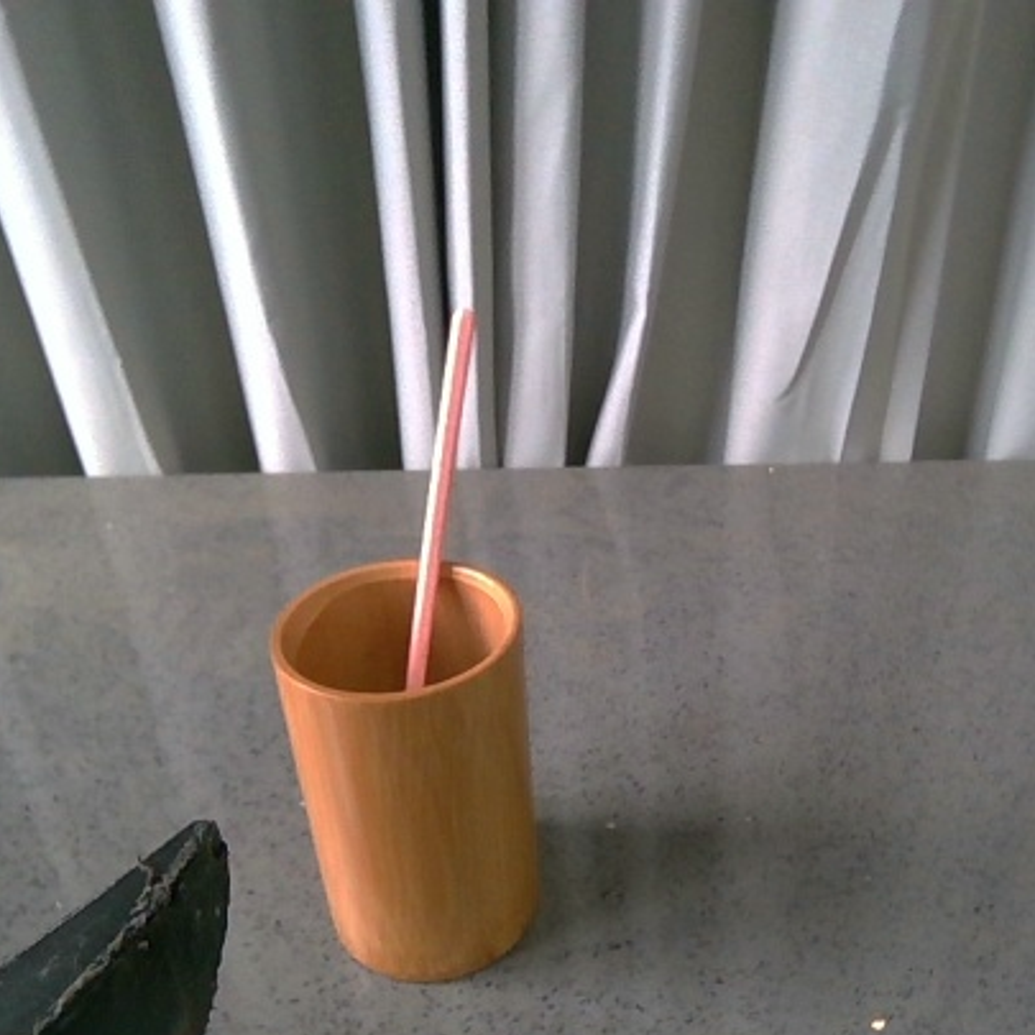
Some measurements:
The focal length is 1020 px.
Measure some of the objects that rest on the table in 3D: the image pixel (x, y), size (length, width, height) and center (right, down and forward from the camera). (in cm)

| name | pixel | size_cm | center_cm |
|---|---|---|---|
| orange cup | [420, 806] | [8.1, 7.6, 12.9] | [-3.6, 9.2, 35.5] |

